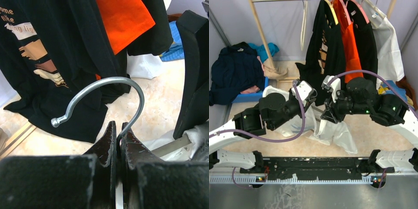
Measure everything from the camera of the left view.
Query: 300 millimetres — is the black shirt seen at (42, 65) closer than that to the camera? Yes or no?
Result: No.
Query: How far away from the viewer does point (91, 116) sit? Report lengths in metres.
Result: 0.578 metres.
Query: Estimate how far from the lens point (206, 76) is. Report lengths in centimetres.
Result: 11.5 centimetres.
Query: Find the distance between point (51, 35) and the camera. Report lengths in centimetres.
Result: 33.6 centimetres.
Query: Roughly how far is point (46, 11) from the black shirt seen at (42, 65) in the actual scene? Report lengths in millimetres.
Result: 226 millimetres.
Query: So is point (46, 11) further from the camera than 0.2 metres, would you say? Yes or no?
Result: Yes.
